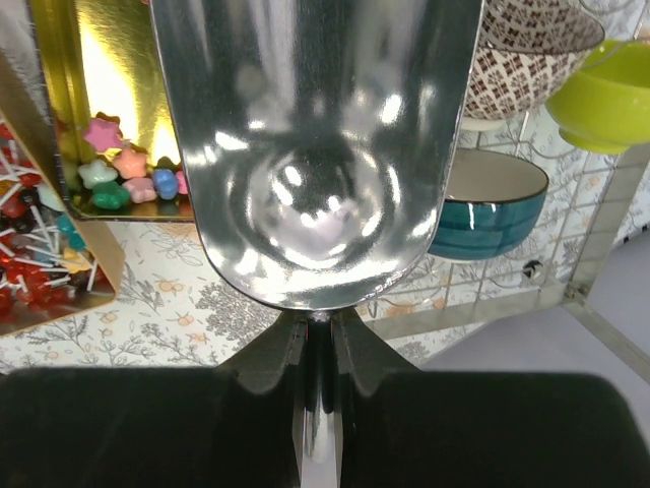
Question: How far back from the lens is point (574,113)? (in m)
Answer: ~0.281 metres

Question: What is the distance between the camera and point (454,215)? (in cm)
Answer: ~25.3 centimetres

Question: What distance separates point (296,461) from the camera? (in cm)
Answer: ~6.7 centimetres

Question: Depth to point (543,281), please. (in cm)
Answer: ~49.2 centimetres

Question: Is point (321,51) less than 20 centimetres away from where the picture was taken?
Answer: Yes

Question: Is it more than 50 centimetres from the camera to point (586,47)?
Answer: No

